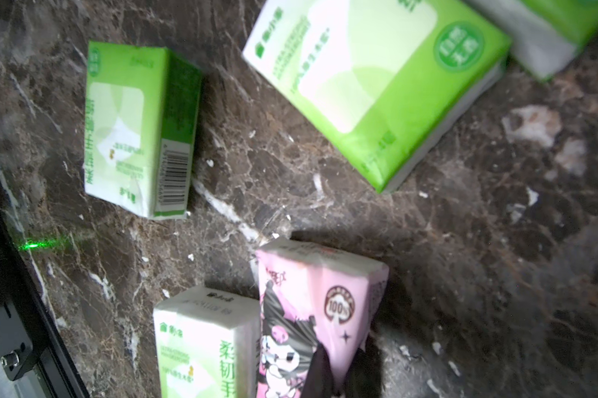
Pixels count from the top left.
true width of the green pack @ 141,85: 0.053 m
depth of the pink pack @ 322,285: 0.088 m
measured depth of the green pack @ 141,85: 0.113 m
